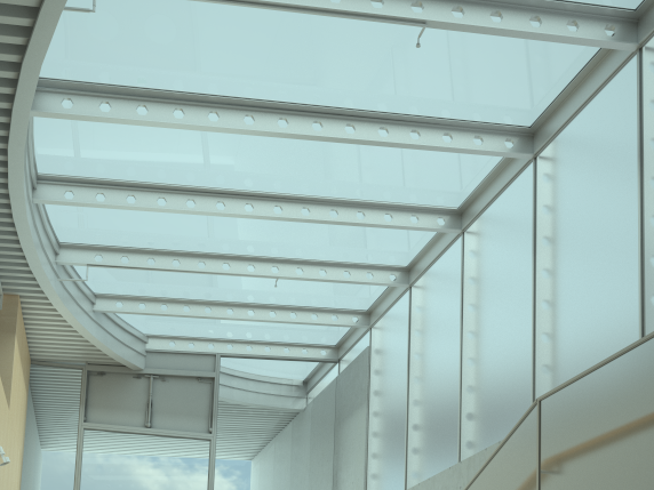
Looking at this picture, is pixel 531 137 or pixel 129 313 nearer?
pixel 531 137

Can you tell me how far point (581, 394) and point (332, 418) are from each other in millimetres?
10948

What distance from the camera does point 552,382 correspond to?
8.33 metres

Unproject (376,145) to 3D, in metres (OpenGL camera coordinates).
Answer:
(0.43, 0.82, -9.26)

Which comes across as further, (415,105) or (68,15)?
(415,105)

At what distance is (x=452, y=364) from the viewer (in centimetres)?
1073

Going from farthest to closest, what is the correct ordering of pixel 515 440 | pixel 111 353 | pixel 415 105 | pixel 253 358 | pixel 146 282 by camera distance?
pixel 253 358, pixel 111 353, pixel 146 282, pixel 415 105, pixel 515 440

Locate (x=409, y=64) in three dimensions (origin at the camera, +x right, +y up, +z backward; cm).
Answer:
(65, 136, -855)

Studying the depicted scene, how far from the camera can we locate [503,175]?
10.2 meters

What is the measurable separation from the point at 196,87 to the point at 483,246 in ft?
11.3

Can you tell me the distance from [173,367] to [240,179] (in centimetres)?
545

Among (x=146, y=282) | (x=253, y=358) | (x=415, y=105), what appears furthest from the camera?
(x=253, y=358)

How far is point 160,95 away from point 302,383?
743 cm

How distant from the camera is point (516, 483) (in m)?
5.03

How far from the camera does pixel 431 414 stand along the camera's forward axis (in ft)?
36.4

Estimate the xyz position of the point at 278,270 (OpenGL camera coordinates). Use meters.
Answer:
(-0.59, -0.31, -12.29)

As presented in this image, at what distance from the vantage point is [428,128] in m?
9.40

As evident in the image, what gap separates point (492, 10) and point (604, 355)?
103 inches

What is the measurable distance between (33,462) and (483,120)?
8.28m

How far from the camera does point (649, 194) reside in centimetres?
745

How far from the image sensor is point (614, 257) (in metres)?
7.76

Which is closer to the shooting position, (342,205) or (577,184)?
(577,184)

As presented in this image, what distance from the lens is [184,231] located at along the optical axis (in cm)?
1142
